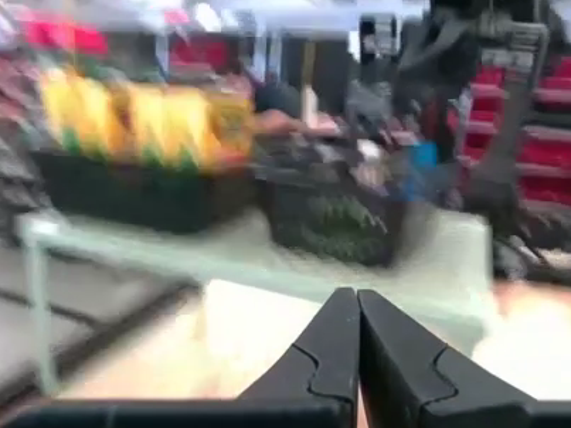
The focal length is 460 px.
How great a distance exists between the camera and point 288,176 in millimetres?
287

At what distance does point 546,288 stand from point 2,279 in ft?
9.055

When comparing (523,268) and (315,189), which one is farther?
(523,268)

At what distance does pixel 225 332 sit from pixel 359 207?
0.946 feet

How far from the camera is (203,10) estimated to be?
14.579 ft

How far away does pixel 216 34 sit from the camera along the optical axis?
4.501m

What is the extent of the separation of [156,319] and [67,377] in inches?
4.79

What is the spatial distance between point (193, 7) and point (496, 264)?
4394mm

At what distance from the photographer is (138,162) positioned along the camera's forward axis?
0.321m

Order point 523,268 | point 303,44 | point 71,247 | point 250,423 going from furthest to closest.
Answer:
point 303,44 → point 523,268 → point 71,247 → point 250,423

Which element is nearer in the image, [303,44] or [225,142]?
[225,142]

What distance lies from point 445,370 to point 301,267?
219mm

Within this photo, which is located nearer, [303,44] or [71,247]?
[71,247]

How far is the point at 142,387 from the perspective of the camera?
1.325 ft

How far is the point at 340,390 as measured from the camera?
0.060 m

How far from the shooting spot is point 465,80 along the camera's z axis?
432 mm

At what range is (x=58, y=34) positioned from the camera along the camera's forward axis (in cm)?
266.0

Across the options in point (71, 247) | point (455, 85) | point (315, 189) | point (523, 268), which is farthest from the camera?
point (523, 268)

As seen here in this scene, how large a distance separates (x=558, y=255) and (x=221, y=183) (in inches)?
25.43

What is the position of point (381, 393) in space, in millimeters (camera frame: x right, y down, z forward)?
(17, 31, 76)

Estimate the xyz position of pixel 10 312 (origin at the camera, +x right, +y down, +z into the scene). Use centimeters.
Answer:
(-130.6, 47.2, 224.3)

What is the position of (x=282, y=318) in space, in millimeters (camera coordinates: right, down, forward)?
(-2, 123, 538)

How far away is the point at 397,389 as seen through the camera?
67 mm
